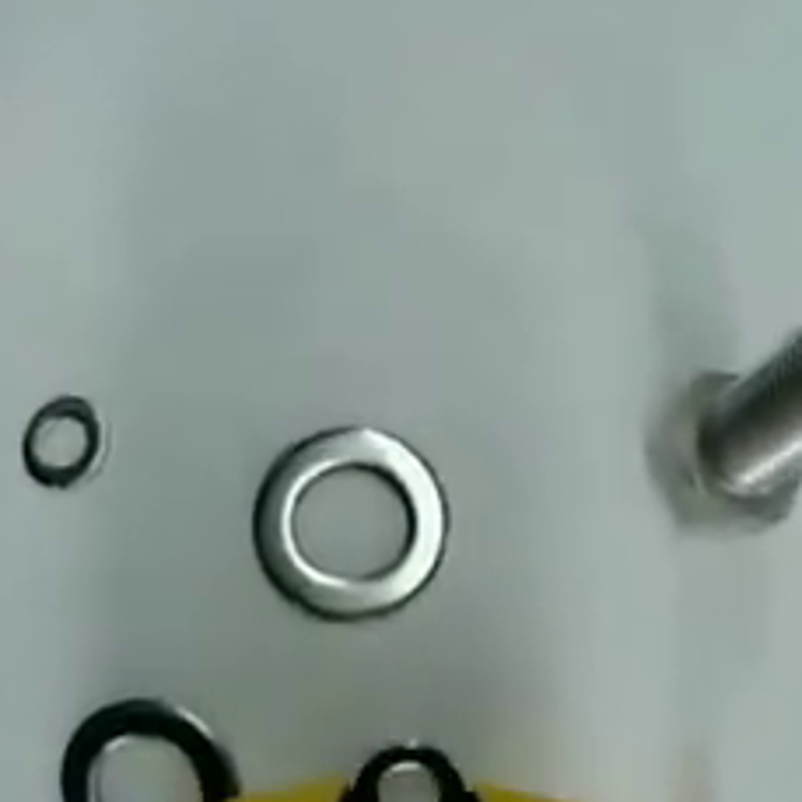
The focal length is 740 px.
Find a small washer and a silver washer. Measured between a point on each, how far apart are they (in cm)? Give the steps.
Small washer: pixel (64, 411), depth ≈ 14.2 cm
Silver washer: pixel (337, 453), depth ≈ 13.8 cm
Offset across the image ≈ 5.7 cm
Depth offset = 14.2 − 13.8 = 0.4 cm
Total distance = √(offset across the image² + depth offset²) = √(5.7² + 0.4²) = 5.7 cm
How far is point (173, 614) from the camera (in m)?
0.131
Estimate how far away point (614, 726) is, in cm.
12.5
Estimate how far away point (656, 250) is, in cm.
14.9
